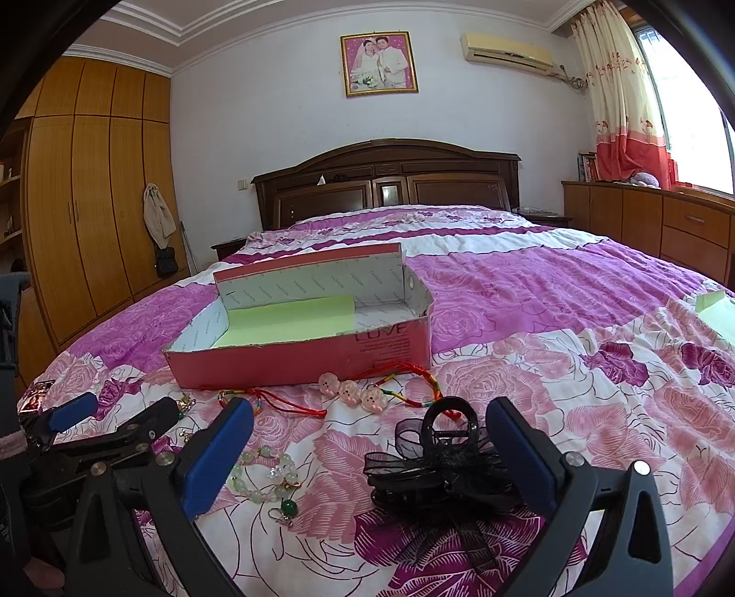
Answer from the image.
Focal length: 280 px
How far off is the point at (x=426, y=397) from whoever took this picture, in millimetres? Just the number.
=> 211
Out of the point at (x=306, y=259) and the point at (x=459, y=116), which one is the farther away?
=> point at (x=459, y=116)
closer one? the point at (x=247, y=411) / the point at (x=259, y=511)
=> point at (x=247, y=411)
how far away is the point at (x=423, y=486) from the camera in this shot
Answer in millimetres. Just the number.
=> 111
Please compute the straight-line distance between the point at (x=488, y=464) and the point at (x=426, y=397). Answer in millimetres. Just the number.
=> 103
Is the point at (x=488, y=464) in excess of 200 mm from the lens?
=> No
